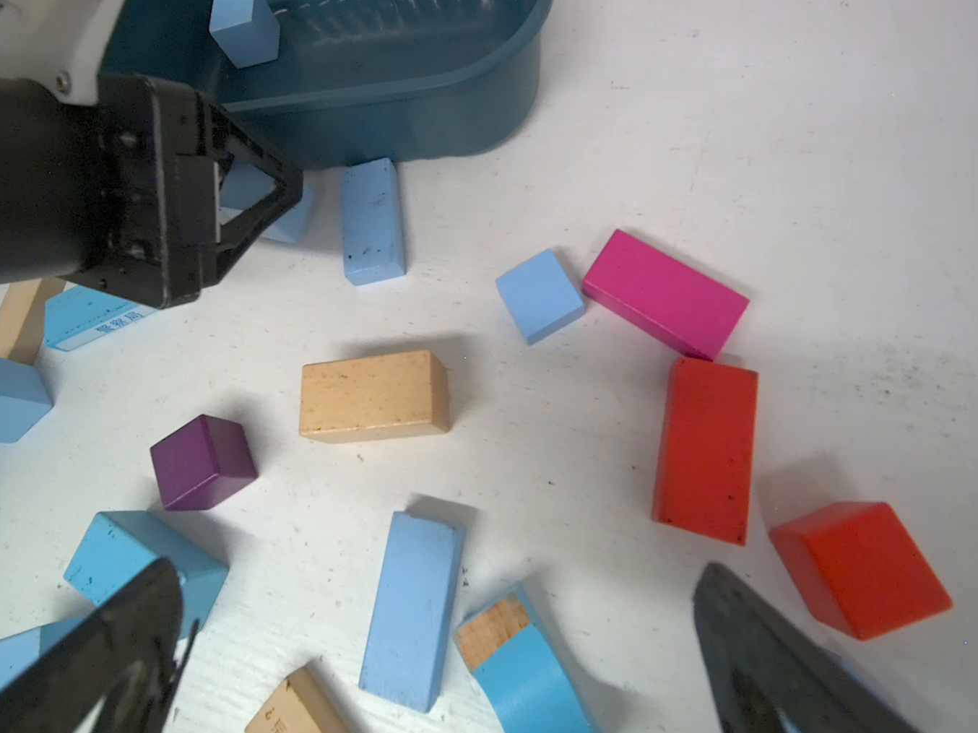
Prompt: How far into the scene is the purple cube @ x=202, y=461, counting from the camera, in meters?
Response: 0.21 m

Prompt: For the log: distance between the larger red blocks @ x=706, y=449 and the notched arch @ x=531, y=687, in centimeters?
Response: 10 cm

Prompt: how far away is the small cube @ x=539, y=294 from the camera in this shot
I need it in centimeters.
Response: 22 cm

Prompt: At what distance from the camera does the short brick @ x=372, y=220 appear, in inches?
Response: 10 in

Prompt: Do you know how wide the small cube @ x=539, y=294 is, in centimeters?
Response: 3 cm

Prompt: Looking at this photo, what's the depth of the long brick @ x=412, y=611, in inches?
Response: 7 in

